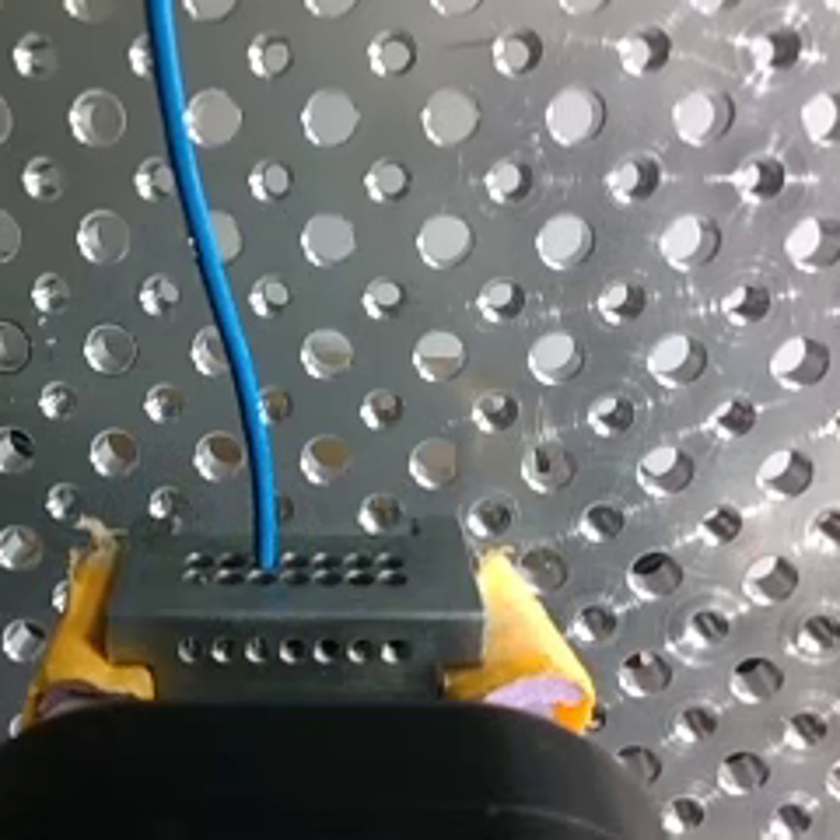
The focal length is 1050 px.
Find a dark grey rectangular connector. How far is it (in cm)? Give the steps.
Position in the image: (348, 624)
Edge pixels: (110, 609), (481, 609)
Size in pixels = 481 - 110 = 371 px
Real size ≈ 4.4 cm
Depth = focal length × real size / size in pixels = 1050 × 4.4 / 371 = 12.5 cm
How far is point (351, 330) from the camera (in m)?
0.187
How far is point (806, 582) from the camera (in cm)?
19.1
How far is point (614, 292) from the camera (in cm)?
18.7
